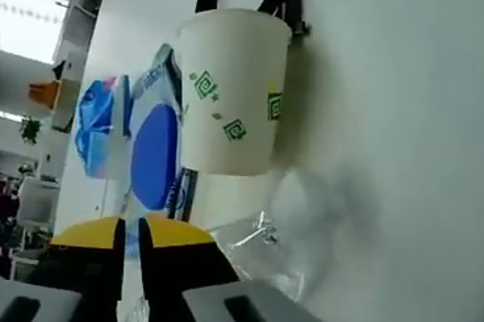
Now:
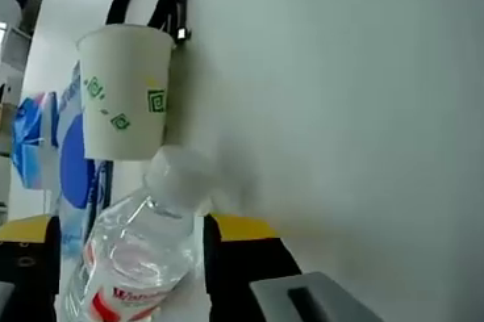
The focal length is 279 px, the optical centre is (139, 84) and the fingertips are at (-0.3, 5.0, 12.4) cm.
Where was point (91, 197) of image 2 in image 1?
[170, 201]
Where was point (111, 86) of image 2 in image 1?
[224, 84]
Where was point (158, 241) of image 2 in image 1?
[266, 266]
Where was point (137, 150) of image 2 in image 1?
[250, 164]
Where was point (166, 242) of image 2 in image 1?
[273, 267]
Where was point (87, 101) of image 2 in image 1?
[193, 100]
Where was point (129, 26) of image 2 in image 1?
[248, 15]
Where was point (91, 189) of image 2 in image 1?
[170, 192]
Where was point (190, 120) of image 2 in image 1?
[309, 130]
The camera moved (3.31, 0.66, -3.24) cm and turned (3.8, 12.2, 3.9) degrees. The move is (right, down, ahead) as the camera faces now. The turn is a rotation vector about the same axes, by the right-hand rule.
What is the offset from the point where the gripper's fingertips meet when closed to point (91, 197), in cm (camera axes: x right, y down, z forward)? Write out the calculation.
In image 1: (170, 201)
Lens distortion: too large to triangulate
Estimated depth ≈ 25.7 cm
Right of the camera ≈ -4.8 cm
Down from the camera ≈ 11.2 cm
Offset = (right, down, depth) - fingertips = (-4.8, 11.2, 25.7) - (-0.3, 5.0, 12.4) = (-4.5, 6.2, 13.3) cm
Between the fingers? no
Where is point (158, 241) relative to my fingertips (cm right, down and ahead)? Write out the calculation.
In image 1: (266, 266)
Lens distortion: too large to triangulate
Estimated depth ≈ 14.9 cm
Right of the camera ≈ 1.1 cm
Down from the camera ≈ 9.4 cm
Offset = (right, down, depth) - fingertips = (1.1, 9.4, 14.9) - (-0.3, 5.0, 12.4) = (1.4, 4.4, 2.5) cm
Between the fingers? no
